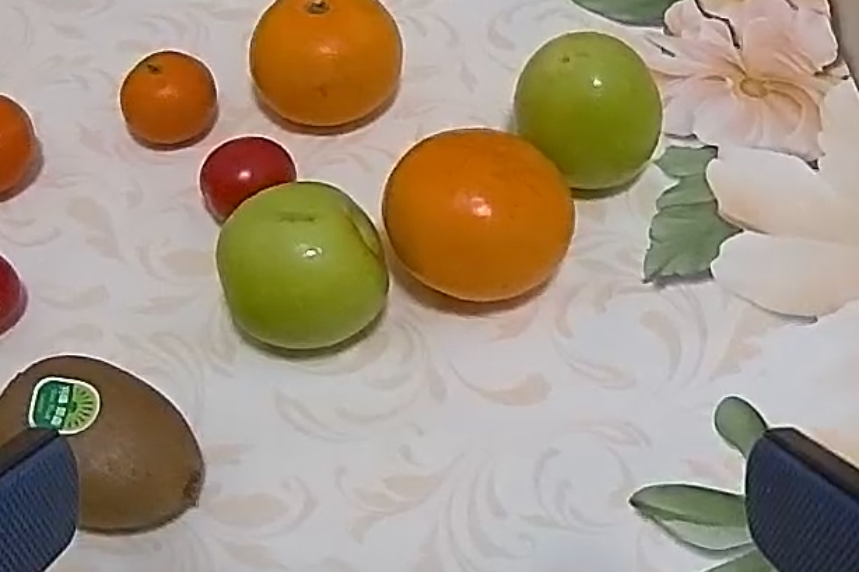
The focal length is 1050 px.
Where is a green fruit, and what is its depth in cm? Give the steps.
Pixel: (588, 104)
Edge pixels: (536, 52), (647, 163)
Apparent size = sqrt((647 - 536)**2 + (163 - 52)**2) = 157 px
Real size ~ 5.4 cm
Distance from the camera = focal length * real size / apparent size = 1050 * 5.4 / 157 = 36.1 cm
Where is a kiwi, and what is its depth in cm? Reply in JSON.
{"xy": [137, 452], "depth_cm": 27.9}
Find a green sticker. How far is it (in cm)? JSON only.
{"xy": [76, 402], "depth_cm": 28.3}
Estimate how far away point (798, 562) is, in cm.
11.4
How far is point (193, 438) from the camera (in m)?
0.300
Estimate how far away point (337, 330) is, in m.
0.316
